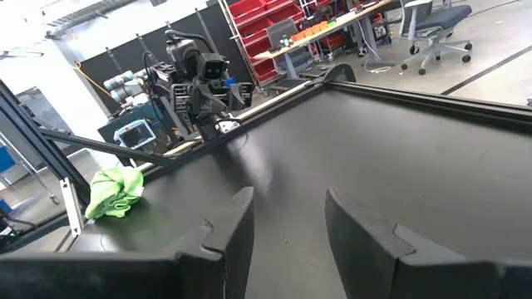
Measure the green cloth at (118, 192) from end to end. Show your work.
Real span ≈ 11.4 cm
Opposite edges: (90, 194), (142, 191)
Span in pixels = √((142 − 90)² + (194 − 191)²) = 52 px
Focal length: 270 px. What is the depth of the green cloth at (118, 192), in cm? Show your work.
Distance from the camera = focal length × real span / span in pixels = 270 × 11.4 / 52 = 59.2 cm
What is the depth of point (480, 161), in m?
0.322
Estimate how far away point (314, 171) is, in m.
0.458
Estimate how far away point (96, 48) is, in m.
3.703
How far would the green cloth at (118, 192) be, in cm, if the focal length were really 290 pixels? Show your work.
Distance from the camera = focal length × real span / span in pixels = 290 × 11.4 / 52 = 63.6 cm
